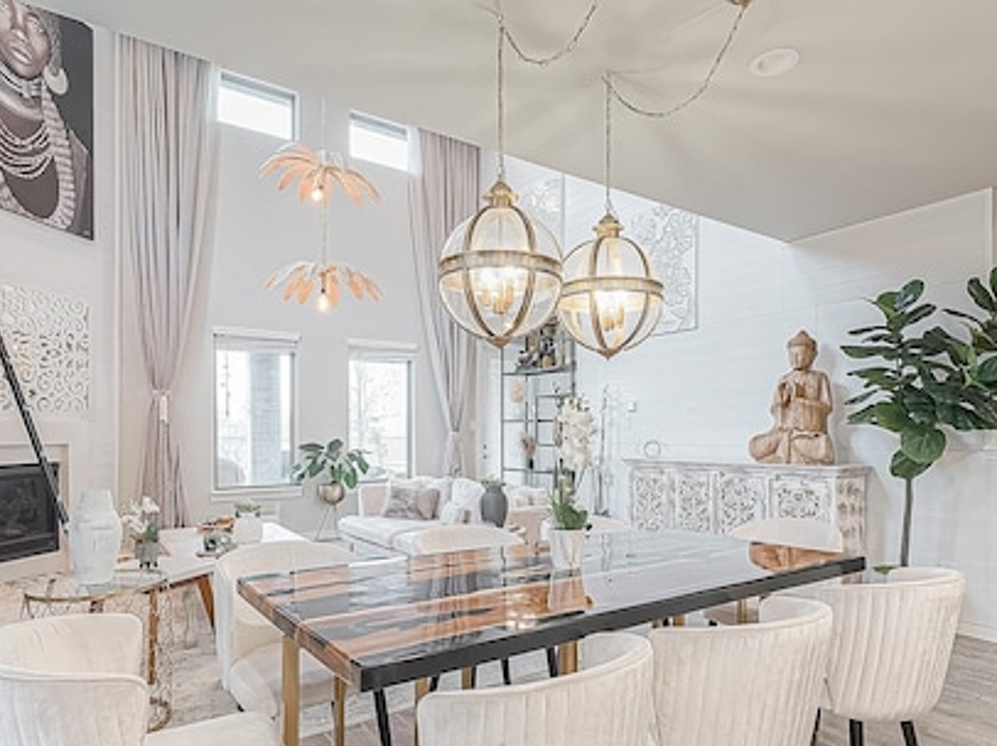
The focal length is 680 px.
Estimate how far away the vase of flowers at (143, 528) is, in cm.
321.5
